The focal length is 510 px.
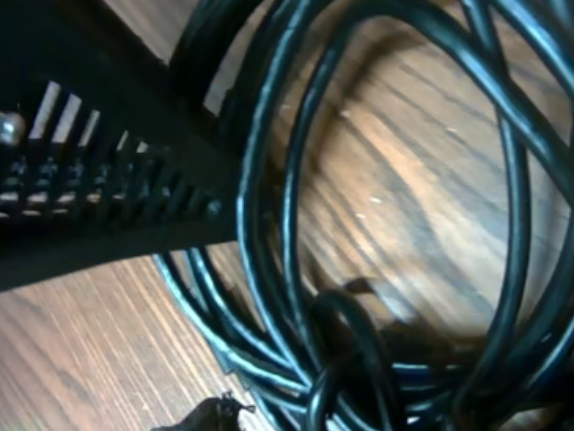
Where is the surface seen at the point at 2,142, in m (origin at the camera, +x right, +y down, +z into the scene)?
(-0.045, -0.011, 0.086)

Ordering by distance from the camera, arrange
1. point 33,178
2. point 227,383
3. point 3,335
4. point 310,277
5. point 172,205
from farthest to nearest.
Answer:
1. point 3,335
2. point 227,383
3. point 310,277
4. point 172,205
5. point 33,178

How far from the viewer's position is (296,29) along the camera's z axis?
0.372 feet

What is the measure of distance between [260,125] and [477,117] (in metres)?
0.048

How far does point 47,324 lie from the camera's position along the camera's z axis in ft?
0.764

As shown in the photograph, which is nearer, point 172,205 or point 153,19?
point 172,205

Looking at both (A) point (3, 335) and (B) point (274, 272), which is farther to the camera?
(A) point (3, 335)

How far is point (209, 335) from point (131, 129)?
0.219 feet

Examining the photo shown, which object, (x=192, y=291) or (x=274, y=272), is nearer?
(x=274, y=272)

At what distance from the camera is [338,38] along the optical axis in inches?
4.76

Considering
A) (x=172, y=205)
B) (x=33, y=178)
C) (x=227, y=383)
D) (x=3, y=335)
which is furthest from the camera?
(x=3, y=335)

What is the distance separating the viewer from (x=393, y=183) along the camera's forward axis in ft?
0.399

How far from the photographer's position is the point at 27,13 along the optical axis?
0.078 meters

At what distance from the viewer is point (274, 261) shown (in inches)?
5.11

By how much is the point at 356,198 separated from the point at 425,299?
0.031 metres

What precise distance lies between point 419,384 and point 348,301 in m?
0.025

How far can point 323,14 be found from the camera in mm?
130

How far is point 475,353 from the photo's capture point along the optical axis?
110 millimetres

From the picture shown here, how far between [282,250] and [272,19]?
53 millimetres

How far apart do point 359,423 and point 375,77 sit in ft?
0.269

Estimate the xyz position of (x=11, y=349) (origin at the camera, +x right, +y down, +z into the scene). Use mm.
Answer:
(-132, 65, 258)

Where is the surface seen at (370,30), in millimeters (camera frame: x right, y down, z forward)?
(21, -45, 124)

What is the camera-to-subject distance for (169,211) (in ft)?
0.380
